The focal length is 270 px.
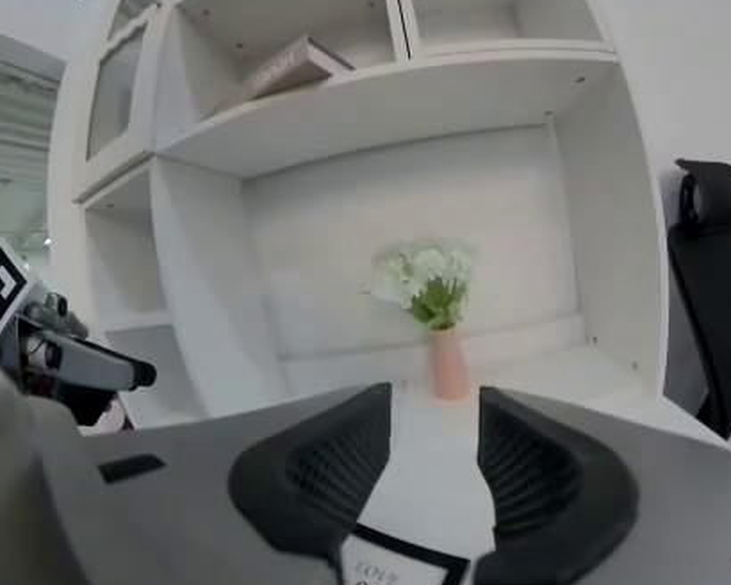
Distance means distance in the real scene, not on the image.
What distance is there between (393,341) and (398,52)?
0.511m

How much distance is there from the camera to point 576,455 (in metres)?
0.049

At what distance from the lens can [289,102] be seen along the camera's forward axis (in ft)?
0.994

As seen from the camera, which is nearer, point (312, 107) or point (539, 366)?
point (312, 107)

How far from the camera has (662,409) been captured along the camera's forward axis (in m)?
0.221

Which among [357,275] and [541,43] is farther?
[357,275]

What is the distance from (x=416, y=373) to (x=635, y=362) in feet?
1.374

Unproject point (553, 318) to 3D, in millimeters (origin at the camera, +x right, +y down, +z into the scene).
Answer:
(391, 65, 478)

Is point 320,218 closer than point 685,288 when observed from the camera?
No

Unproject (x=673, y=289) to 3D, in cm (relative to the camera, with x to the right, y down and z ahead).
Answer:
(67.4, 1.8, 35.5)

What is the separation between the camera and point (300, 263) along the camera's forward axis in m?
0.600

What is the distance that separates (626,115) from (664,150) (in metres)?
0.357

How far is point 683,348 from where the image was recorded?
0.368m

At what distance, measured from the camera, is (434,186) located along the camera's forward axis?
1.633ft

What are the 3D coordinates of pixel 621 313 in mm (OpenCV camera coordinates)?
(412, 48, 316)

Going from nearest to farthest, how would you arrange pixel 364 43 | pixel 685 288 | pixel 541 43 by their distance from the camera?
pixel 541 43 < pixel 685 288 < pixel 364 43

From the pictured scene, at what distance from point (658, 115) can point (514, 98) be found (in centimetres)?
44.1

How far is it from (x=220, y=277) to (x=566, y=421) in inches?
21.80

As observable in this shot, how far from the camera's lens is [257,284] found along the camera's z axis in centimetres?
61.4

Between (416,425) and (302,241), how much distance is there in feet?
1.394

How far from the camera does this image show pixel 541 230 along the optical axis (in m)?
0.455

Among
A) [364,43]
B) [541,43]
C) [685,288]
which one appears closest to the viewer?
[541,43]

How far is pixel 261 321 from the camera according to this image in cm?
60.6
